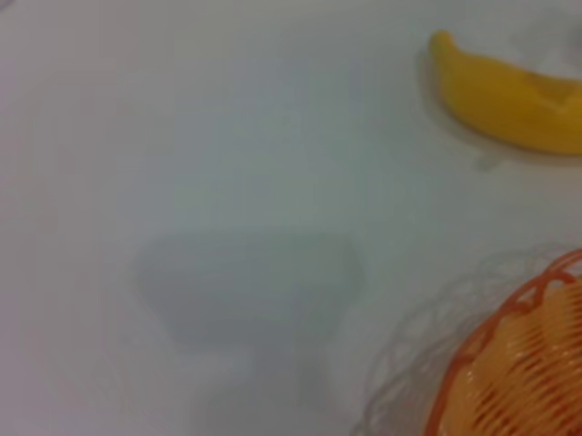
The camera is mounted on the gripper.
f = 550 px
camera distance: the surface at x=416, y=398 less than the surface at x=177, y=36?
Yes.
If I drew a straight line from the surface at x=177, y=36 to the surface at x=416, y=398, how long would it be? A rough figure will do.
0.27m.
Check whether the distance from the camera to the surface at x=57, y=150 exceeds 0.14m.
Yes.
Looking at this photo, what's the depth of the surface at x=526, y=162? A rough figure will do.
0.32m.
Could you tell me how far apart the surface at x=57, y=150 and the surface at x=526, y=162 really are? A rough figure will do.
0.26m.
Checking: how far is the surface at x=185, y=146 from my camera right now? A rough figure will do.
0.32m.
